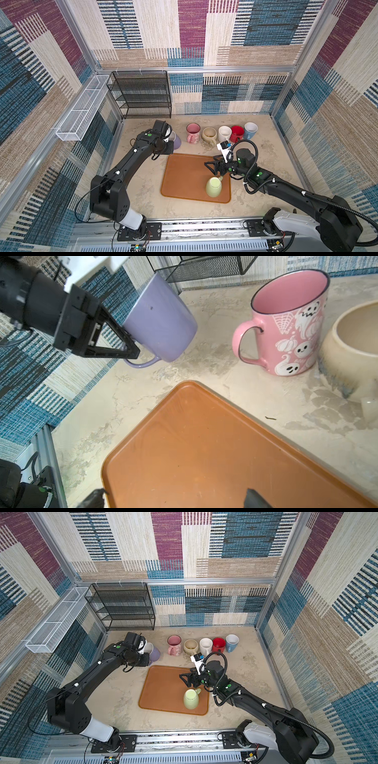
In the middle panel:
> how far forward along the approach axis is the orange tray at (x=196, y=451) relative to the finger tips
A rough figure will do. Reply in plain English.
Projected onto the approach axis, the distance from the fingertips to the orange tray at (x=196, y=451) comes to 16 cm.
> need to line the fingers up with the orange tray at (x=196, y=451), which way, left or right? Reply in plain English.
From the hand's current position, the orange tray at (x=196, y=451) is to the right.
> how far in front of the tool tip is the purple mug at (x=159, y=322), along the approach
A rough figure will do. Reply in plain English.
Along where the gripper points, the separation between its tips and the purple mug at (x=159, y=322) is 19 cm.
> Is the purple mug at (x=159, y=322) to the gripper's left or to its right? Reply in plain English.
To line up with the purple mug at (x=159, y=322), the gripper must shift left.
